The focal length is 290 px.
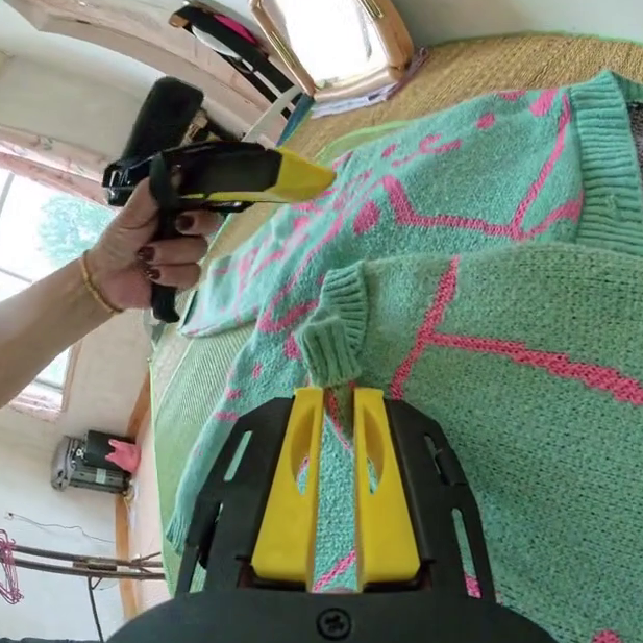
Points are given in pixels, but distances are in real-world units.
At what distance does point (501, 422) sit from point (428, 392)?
1.63 inches

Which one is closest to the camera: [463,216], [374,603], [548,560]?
[374,603]

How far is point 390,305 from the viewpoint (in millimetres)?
181

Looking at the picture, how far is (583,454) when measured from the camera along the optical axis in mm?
76

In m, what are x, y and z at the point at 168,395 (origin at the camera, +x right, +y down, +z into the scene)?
(-0.310, 0.133, 0.532)

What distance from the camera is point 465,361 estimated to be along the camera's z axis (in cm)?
13.2

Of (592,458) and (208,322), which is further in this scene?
(208,322)

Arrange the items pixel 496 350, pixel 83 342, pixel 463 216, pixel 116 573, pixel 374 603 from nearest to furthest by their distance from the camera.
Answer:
pixel 374 603
pixel 496 350
pixel 463 216
pixel 116 573
pixel 83 342

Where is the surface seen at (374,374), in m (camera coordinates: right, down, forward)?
(0.031, 0.031, 0.169)

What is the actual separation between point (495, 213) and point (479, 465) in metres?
0.152

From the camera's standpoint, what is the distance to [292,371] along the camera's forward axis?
237mm

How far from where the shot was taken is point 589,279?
97 mm

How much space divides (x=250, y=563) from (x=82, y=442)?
13.783 ft

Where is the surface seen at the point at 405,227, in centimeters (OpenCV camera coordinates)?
(6.2, -7.3, 21.7)

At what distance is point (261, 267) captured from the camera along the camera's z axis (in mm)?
421

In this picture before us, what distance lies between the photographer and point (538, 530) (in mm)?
74

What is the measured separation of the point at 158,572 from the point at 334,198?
1.436m

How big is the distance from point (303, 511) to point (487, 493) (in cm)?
8.6

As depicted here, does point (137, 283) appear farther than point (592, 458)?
Yes

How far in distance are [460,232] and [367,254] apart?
2.97 inches

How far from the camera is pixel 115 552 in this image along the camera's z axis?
2.123m

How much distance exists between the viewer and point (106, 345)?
2.598 m

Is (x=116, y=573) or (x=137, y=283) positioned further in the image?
(x=116, y=573)
